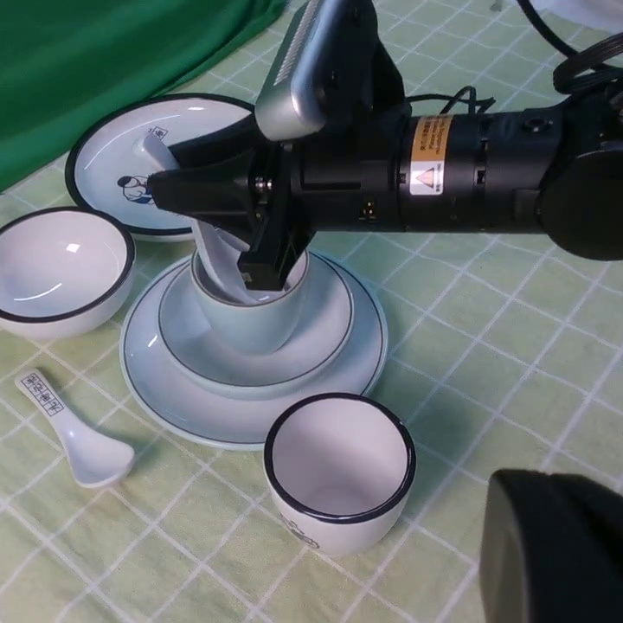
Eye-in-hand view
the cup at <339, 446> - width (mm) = 77
